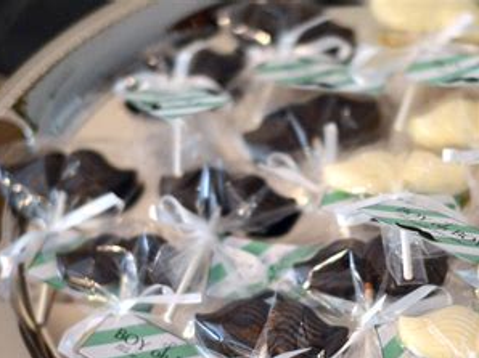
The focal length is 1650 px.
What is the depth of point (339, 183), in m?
0.910
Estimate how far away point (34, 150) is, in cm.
96.0
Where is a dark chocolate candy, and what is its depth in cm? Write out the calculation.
Pixel: (364, 268)
Endpoints: (294, 268), (446, 272)
Apparent size = sqrt((446 - 294)^2 + (272 - 268)^2) = 152 px
True size: about 7.8 cm
Distance from the camera = focal length * true size / apparent size = 1650 * 7.8 / 152 = 84.7 cm
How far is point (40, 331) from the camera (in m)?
0.859
